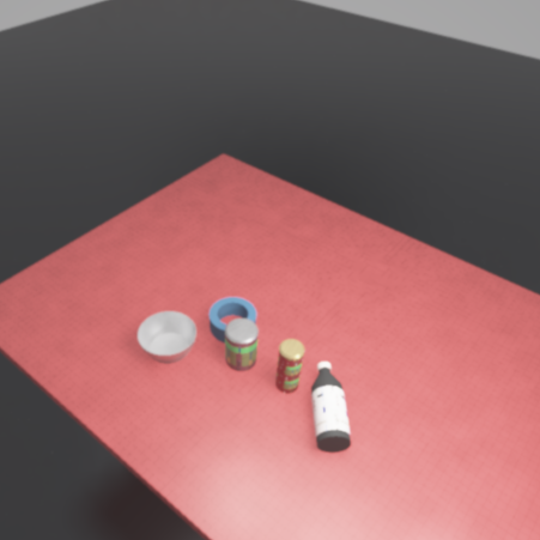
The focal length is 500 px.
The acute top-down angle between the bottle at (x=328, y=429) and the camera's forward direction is 5°.
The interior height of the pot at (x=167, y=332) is 5.6 cm.
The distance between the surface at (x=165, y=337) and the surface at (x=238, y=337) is 22.7 cm.
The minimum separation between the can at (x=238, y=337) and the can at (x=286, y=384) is 6.1 cm.
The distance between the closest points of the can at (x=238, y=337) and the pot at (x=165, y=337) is 7.1 cm.
